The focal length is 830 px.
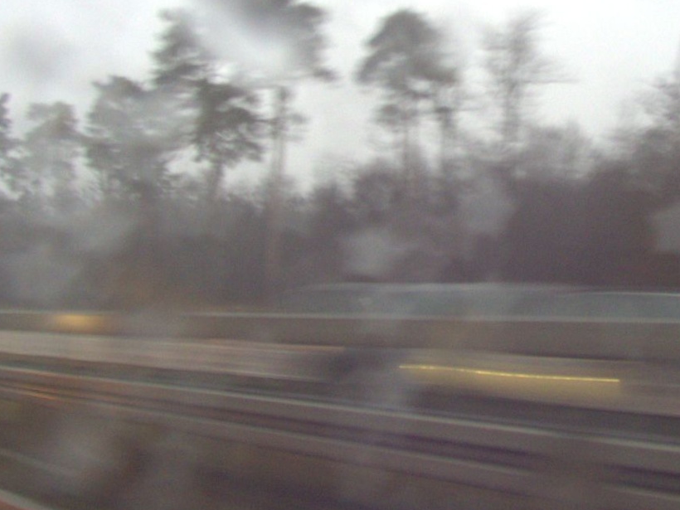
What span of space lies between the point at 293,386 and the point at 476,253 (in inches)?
361

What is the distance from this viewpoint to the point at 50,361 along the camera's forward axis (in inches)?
367

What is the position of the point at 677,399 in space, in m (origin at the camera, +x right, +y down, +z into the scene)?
(1.56, 0.65, 3.67)

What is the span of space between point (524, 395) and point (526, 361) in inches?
152

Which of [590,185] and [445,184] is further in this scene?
[445,184]

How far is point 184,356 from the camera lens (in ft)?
21.5

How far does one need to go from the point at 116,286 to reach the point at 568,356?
5889 cm

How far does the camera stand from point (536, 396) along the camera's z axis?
7597mm

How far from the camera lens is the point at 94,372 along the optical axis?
8.57 m

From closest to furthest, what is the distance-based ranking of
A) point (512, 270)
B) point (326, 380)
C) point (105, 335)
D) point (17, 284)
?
1. point (512, 270)
2. point (326, 380)
3. point (105, 335)
4. point (17, 284)

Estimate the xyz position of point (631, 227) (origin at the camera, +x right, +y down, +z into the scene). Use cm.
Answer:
(1140, -104, 3130)

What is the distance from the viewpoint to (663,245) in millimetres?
28584

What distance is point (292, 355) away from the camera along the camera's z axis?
5.56 metres

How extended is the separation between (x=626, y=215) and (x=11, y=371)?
2698cm

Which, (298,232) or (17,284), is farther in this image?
(17,284)

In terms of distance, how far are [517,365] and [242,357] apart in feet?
7.48

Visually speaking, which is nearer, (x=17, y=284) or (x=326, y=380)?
(x=326, y=380)

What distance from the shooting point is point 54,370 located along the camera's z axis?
8.50m

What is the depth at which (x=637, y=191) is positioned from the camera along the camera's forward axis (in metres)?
31.2

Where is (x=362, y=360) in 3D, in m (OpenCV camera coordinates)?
(0.14, 0.60, 4.82)

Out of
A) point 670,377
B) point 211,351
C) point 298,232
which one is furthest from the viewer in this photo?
point 298,232

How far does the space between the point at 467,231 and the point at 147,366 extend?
4185mm

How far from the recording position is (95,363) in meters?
8.64
